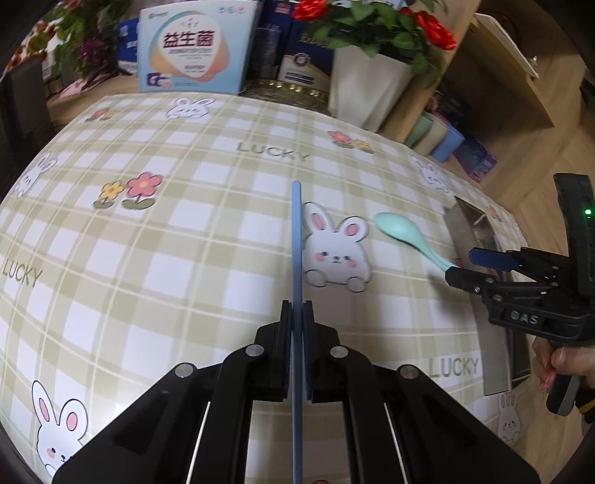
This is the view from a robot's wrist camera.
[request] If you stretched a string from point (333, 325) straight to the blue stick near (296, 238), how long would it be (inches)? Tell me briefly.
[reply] About 2.9 inches.
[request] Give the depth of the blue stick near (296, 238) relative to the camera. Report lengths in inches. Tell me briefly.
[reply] 6.3 inches.
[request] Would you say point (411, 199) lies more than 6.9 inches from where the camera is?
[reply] yep
